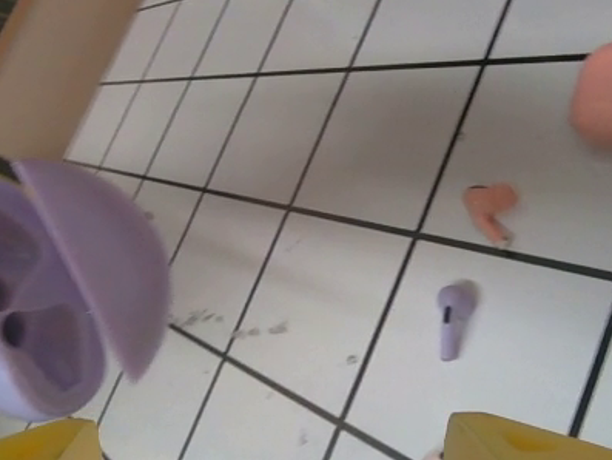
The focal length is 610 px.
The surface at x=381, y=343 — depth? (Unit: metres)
0.300 m.
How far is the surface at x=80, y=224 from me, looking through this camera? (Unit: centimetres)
10.8 cm.
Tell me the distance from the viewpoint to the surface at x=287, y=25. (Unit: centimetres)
47.2 cm.
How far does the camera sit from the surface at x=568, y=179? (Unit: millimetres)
272 mm.
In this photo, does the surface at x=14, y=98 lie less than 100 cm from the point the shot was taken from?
Yes.
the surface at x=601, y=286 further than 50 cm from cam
No.
